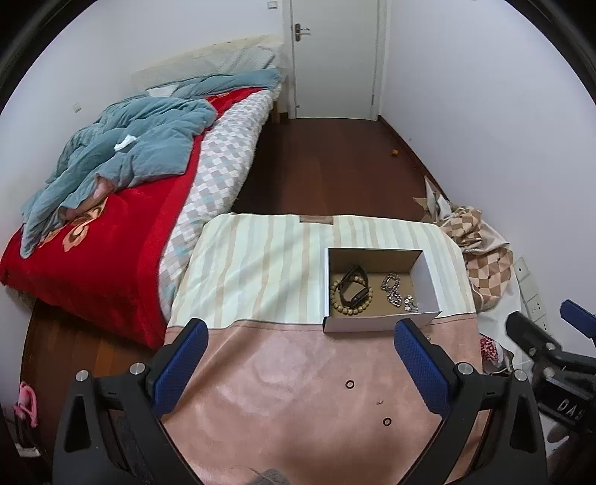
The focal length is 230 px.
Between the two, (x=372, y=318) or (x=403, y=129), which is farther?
(x=403, y=129)

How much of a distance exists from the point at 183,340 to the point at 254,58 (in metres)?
2.209

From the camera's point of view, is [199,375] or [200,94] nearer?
[199,375]

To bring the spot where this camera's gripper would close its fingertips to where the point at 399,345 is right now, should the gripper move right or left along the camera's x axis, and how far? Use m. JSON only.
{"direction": "right", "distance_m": 0.051}

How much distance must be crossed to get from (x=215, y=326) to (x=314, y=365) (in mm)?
178

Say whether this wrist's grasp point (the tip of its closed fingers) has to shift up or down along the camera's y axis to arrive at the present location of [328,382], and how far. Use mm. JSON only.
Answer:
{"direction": "down", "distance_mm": 159}

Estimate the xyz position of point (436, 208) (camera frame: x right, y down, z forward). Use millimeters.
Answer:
(607, -197, 869)

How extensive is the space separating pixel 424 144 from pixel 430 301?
1.458 metres

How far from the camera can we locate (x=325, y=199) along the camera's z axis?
124.7 cm

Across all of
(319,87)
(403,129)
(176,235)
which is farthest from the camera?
(319,87)

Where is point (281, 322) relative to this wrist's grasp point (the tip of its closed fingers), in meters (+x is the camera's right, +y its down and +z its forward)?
(-0.030, 0.079, 0.235)

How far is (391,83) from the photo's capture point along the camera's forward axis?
1.539 metres

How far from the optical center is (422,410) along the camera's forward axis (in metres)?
0.257

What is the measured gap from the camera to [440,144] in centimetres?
111.5

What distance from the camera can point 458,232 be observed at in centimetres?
67.4

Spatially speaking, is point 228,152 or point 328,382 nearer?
point 328,382

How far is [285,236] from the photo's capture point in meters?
0.471

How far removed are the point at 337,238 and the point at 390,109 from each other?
6.494ft

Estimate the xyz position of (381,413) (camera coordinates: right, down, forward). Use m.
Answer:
(0.122, 0.241, 0.265)

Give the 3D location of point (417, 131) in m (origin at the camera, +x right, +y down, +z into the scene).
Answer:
(0.877, -0.903, 1.359)

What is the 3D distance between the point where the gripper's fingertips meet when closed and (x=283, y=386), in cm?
23.8

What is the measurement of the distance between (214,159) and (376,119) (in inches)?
83.49

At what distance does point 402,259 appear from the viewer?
383 mm

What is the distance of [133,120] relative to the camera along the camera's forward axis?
688 millimetres

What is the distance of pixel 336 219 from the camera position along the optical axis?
50.5cm

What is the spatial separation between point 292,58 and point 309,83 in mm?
323

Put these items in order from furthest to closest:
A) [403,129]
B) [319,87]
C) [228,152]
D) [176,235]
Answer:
[319,87], [403,129], [228,152], [176,235]
